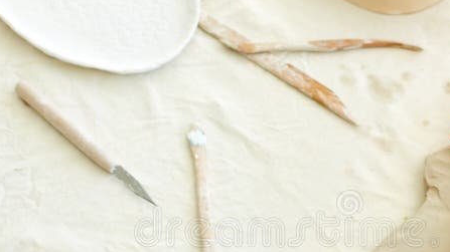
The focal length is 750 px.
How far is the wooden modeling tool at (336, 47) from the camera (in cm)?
113.3
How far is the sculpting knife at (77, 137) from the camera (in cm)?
103.2
